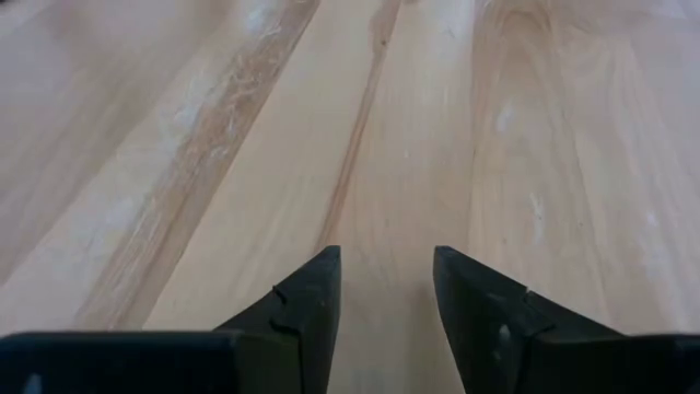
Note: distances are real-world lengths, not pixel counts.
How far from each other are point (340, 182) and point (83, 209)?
9.1 cm

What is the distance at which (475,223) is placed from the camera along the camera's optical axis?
131mm

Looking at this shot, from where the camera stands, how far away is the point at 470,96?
17.3 cm

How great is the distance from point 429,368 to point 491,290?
1.63 inches

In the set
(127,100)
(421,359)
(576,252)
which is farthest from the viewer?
(127,100)

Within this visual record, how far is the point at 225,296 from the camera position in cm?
11.0

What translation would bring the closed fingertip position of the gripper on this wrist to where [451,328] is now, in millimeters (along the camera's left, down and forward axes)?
(-15, 15, -17)

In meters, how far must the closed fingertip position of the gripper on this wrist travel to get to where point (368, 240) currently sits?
0.017

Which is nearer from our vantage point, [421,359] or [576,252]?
[421,359]

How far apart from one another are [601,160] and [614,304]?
6.8cm

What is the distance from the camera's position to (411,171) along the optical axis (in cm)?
14.4

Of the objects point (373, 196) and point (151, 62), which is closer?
point (373, 196)

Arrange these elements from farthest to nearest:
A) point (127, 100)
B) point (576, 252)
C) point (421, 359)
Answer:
1. point (127, 100)
2. point (576, 252)
3. point (421, 359)

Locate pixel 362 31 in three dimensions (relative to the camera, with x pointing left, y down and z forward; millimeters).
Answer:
(-6, -94, 199)

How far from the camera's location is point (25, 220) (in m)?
0.119

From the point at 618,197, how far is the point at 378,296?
0.355 ft

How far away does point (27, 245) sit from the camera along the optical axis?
4.51 inches

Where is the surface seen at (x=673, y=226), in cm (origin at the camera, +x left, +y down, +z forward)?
(-12.5, 1.0, 13.7)

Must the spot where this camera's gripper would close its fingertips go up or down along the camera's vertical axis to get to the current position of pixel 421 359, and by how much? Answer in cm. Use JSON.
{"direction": "down", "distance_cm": 2.8}

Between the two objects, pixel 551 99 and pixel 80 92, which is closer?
pixel 80 92

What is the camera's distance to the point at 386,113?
0.531 ft

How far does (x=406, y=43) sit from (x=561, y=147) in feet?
0.317

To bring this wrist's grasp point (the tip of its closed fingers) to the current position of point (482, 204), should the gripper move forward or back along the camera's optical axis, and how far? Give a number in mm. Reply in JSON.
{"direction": "forward", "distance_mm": 27}

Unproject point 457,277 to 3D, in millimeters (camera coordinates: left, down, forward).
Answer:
(-26, 19, 87)

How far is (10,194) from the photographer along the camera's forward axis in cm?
12.4

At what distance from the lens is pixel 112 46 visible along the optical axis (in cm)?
17.5

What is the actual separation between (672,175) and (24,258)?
24.7 cm
